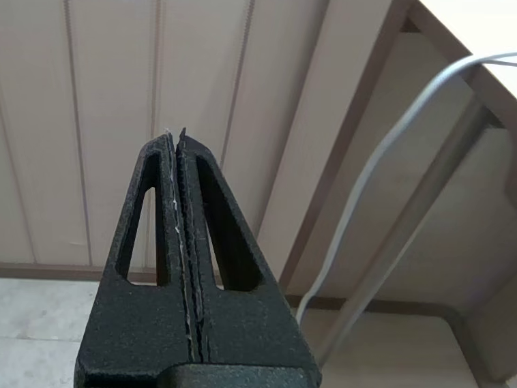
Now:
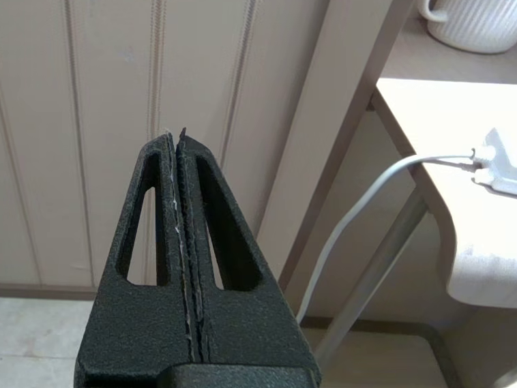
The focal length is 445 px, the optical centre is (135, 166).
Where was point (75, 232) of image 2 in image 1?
[71, 203]
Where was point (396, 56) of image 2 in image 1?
out of view
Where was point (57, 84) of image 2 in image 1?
[50, 29]
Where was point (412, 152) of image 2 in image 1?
[468, 53]
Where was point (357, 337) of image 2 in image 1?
[371, 319]
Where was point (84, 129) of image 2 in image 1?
[80, 83]
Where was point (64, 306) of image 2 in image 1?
[60, 287]
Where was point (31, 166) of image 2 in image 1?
[22, 126]
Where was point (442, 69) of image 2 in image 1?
out of view
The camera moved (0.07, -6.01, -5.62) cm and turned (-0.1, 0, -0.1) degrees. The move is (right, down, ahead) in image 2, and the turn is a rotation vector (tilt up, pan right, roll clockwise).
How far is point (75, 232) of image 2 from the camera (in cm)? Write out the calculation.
Same point in image 1: (71, 203)
Lens distortion: small
Corrected for the turn = (71, 203) rotated by (0.1, 0, 0.1) degrees = (71, 202)
Shift in y = 202 - 232 = -30 px
Pixels from centre = 202 - 166 = 36 px
Depth = (focal length * move down - pixels from centre * move ahead) / shift = (445 * (-6.01) - 36 * (-5.62)) / (-30) = (-2674.45 - (-202.32)) / (-30) = -2472.13 / (-30) = 82.4 cm
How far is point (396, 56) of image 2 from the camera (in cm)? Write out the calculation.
Same point in image 1: out of view, so can't triangulate
Depth: about 44.2 cm
